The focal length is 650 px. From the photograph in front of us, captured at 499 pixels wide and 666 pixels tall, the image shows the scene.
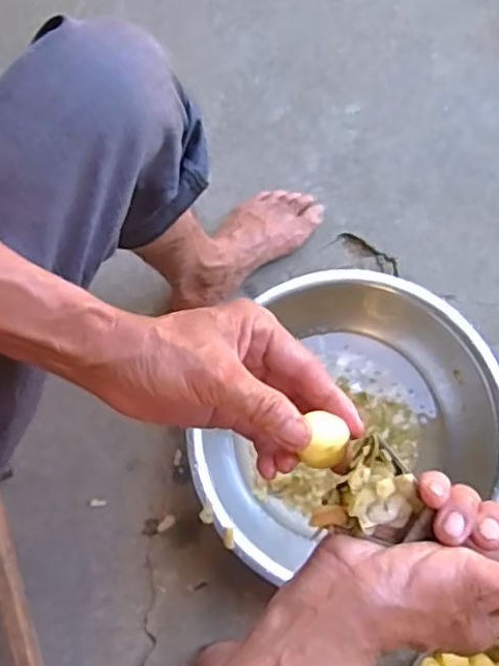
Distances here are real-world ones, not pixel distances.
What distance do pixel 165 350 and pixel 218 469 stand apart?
1.455 ft

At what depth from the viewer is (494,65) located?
948mm

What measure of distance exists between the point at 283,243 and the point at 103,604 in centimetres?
48.8

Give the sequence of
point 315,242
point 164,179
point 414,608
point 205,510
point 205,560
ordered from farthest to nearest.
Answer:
point 315,242 → point 205,560 → point 205,510 → point 164,179 → point 414,608

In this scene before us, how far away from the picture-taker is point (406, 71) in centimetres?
93.7

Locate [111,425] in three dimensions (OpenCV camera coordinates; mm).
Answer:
(-175, 116, 819)

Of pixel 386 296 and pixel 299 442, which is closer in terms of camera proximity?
pixel 299 442

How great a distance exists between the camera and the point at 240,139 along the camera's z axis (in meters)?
0.908

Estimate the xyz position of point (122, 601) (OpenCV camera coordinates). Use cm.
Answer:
(-15.1, 31.8, 77.6)

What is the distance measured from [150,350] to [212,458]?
17.25 inches

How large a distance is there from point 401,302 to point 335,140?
278 mm

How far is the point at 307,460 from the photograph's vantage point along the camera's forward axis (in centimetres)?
35.9

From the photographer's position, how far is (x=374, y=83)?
0.930 meters

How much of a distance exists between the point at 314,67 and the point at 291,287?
362 mm

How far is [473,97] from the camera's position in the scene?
93.0 centimetres

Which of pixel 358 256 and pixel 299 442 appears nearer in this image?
pixel 299 442

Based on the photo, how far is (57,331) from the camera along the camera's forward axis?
1.148ft

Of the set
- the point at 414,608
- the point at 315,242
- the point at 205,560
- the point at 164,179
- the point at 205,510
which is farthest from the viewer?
the point at 315,242

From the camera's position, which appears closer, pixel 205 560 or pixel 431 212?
pixel 205 560

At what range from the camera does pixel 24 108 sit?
37.1 centimetres

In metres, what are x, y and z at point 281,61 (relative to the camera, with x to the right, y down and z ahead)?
(0.044, -0.386, 0.920)

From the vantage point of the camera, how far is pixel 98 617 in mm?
768

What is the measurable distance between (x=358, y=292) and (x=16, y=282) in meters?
0.502
